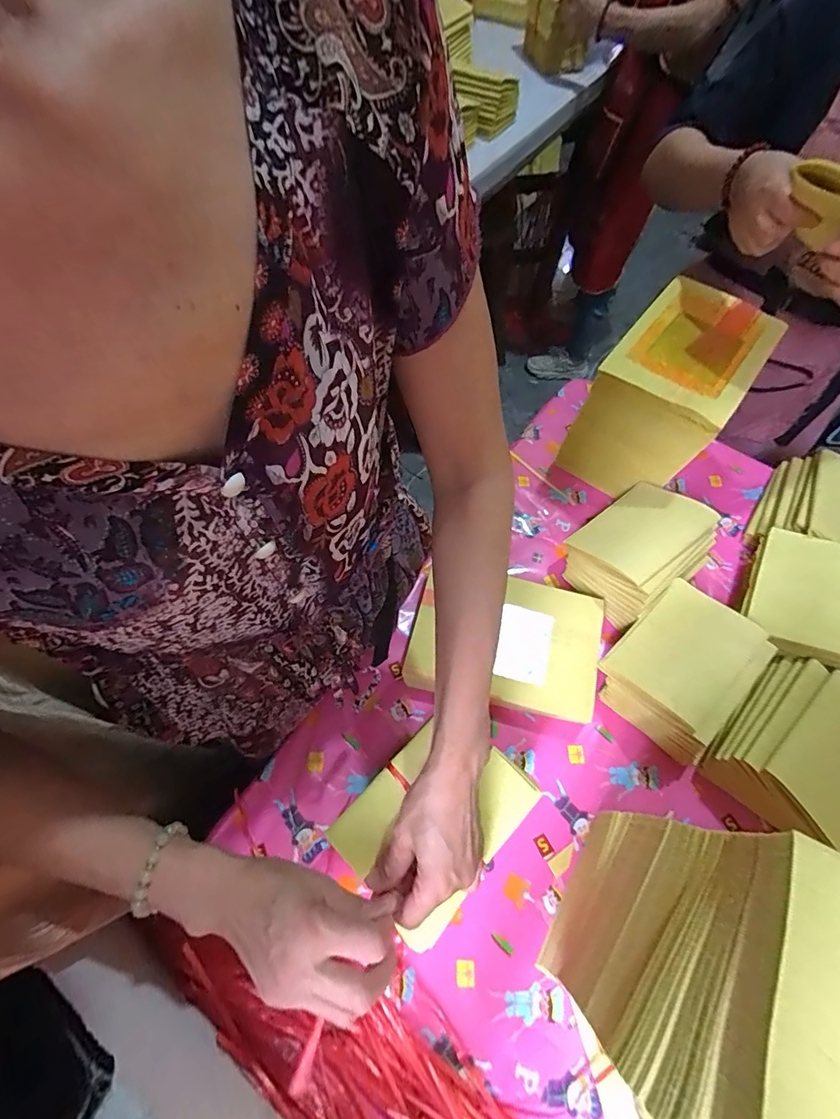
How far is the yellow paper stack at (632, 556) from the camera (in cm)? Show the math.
Endpoints: (581, 592), (698, 501)
True size ≈ 19.8 cm
Size in the image = √((698 - 581)² + (592 - 501)²) = 148 px
Focal length ≈ 460 px
Depth = focal length · true size / size in the image = 460 · 19.8 / 148 = 61.5 cm
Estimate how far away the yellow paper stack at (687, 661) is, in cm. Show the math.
Endpoints: (729, 607), (638, 730)
True size ≈ 18.9 cm
Size in the image = √((729 - 638)² + (730 - 607)²) = 153 px
Depth = focal length · true size / size in the image = 460 · 18.9 / 153 = 56.8 cm
